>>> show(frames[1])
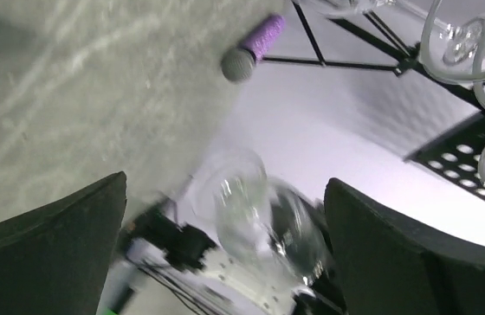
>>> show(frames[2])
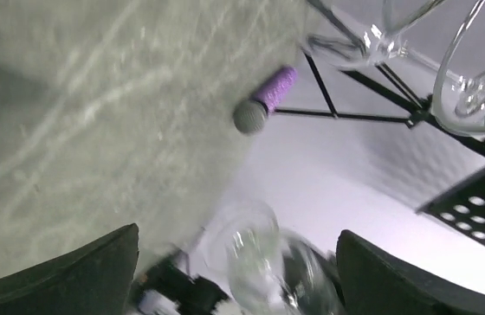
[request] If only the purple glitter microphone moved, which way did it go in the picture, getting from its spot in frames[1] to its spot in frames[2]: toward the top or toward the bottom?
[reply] toward the bottom
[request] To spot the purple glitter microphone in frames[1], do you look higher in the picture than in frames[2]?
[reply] yes
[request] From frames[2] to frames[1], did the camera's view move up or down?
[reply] down
